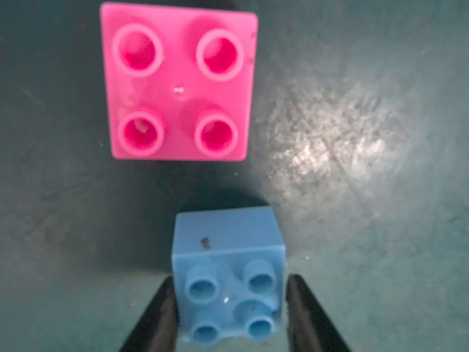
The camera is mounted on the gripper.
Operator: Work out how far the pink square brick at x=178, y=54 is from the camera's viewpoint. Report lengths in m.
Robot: 0.060
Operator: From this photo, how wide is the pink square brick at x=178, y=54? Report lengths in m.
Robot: 0.031
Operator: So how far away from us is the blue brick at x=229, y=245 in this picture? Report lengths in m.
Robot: 0.081
